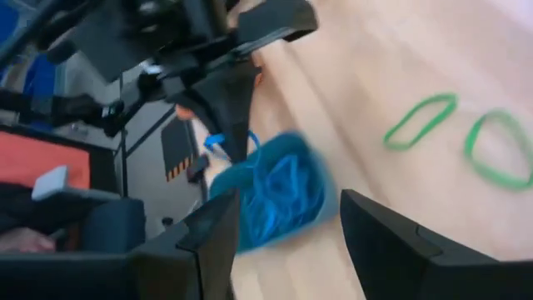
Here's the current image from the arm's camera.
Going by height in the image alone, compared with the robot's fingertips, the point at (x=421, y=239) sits lower.
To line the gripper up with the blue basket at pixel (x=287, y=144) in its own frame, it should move 0.012 m right and 0.044 m down.
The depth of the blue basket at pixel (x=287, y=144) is 0.306 m.
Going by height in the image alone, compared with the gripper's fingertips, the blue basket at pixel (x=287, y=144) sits higher.
